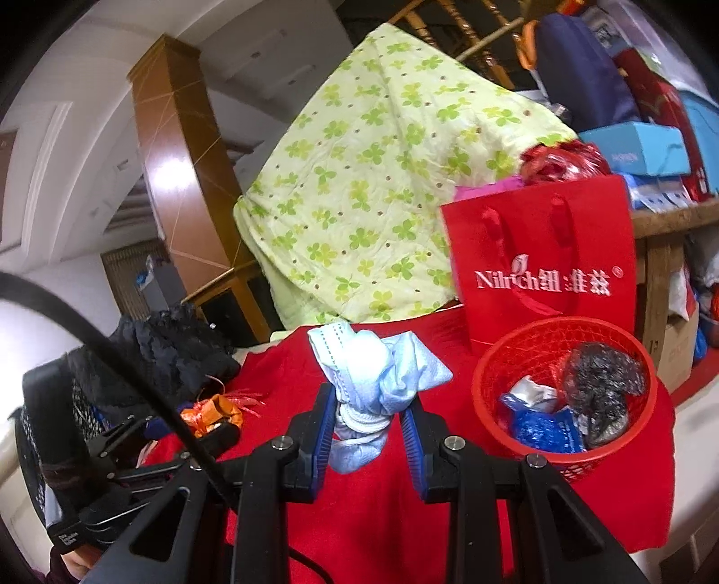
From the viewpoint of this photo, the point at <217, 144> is one hundred twenty-two centimetres away.
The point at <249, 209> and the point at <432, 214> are ninety-one centimetres apart.
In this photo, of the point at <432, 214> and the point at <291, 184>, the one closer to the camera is the point at <432, 214>.
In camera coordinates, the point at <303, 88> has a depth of two hundred fifty-nine centimetres.
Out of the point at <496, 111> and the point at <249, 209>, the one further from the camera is the point at <249, 209>.
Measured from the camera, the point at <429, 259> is one hundred ten centimetres away.
